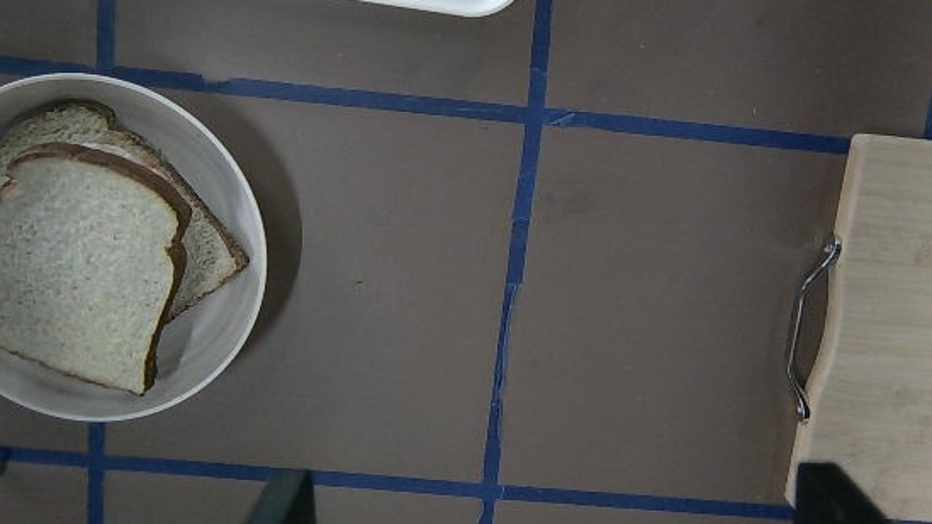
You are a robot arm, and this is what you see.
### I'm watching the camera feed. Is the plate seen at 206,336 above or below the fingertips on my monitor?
Above.

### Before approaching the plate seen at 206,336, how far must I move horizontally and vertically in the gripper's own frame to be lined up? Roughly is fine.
Left by 7 inches / down by 2 inches.

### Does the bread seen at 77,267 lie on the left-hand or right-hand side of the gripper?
Left.

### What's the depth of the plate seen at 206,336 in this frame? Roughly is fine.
19 inches.

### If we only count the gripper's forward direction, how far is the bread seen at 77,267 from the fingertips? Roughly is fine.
11 inches.

